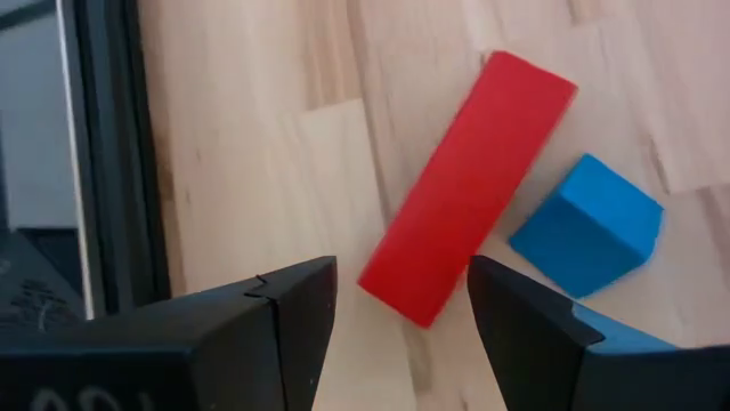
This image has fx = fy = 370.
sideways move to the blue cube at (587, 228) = 2.1in to the right.
